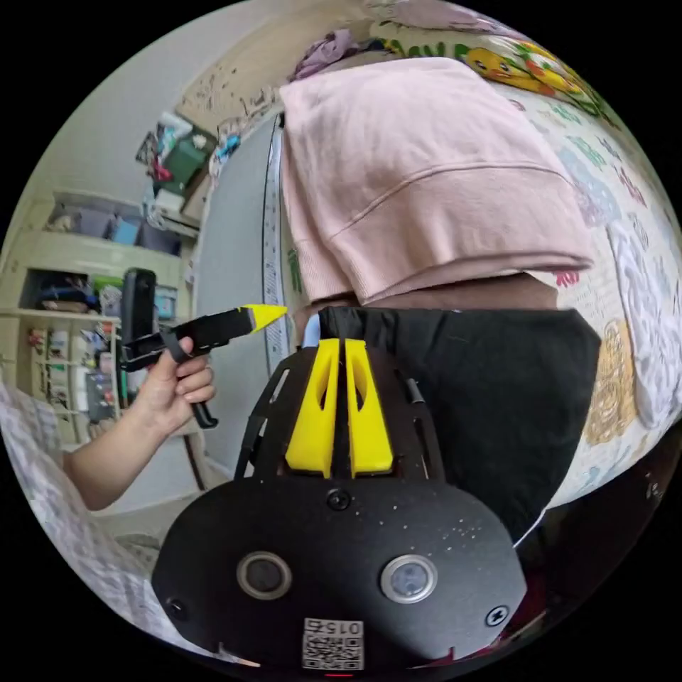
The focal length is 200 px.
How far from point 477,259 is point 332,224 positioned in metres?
0.18

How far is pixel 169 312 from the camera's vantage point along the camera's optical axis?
176.9cm

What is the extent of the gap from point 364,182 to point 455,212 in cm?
11.2

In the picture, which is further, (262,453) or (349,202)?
(349,202)

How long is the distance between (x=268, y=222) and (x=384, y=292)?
0.47 meters

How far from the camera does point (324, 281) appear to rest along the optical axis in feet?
0.90

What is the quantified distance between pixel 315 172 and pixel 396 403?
0.33 metres

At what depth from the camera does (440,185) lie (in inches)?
5.78

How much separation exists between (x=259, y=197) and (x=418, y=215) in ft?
2.05

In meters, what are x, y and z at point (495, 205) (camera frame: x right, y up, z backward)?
(0.151, 0.139, -0.129)

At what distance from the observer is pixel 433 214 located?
16.5 cm

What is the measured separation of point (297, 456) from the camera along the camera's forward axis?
6.0 centimetres

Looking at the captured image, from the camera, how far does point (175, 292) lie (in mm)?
1839

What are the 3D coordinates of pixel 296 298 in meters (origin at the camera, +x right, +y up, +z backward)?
(-0.098, 0.110, -0.425)

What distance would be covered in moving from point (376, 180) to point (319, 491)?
0.894 feet

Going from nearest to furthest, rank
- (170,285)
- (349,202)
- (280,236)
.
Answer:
(349,202), (280,236), (170,285)

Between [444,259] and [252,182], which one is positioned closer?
[444,259]

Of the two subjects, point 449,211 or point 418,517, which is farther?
point 449,211

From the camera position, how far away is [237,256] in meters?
0.56

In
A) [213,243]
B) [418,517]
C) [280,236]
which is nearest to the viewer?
[418,517]

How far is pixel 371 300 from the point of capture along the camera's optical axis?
0.777 feet

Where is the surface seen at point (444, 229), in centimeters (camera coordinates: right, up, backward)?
(10.5, 12.1, -16.6)

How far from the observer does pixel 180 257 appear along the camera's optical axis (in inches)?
74.03
